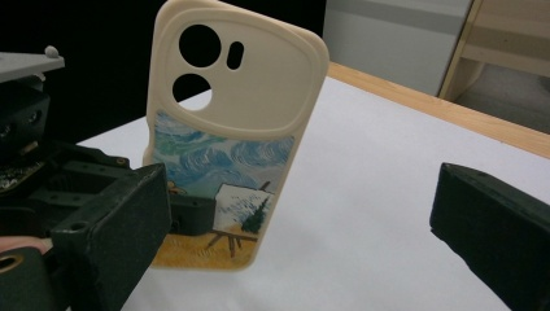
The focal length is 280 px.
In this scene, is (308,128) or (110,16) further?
(110,16)

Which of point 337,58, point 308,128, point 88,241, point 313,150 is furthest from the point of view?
point 337,58

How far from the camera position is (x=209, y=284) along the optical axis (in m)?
0.237

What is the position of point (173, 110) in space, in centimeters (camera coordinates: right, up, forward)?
(-4.8, 2.1, 13.3)

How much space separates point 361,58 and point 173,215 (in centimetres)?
167.9

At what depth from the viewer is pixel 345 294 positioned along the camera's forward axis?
22.6cm

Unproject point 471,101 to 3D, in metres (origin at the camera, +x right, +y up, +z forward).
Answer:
(1.118, 0.302, 1.586)

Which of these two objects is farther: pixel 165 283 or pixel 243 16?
pixel 165 283

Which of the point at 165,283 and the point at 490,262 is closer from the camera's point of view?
the point at 490,262

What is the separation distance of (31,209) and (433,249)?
291 millimetres

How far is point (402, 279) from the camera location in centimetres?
23.3

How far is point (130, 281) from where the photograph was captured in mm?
68

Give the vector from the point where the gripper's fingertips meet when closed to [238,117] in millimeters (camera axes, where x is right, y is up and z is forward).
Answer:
(-27, 25, 28)

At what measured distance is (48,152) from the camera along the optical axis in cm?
16.4

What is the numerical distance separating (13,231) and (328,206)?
24.4 cm

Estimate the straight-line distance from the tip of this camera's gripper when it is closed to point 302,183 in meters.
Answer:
0.214

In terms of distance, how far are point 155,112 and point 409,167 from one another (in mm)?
296

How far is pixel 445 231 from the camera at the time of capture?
0.087 metres

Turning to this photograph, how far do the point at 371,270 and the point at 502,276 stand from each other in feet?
0.615

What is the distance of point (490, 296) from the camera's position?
221 mm

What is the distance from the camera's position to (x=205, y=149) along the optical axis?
146 millimetres

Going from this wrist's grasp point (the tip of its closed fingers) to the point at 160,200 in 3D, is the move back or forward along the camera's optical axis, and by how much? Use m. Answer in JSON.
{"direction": "back", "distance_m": 0.031}

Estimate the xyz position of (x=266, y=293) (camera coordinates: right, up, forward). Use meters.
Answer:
(-0.006, -0.114, 0.230)

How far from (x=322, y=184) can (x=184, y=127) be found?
21.1 centimetres

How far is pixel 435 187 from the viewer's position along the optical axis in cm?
30.7

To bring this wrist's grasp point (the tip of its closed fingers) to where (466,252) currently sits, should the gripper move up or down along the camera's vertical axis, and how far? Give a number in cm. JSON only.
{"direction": "down", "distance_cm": 2.1}

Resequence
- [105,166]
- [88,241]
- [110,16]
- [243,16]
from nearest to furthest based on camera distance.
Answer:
[88,241], [243,16], [105,166], [110,16]
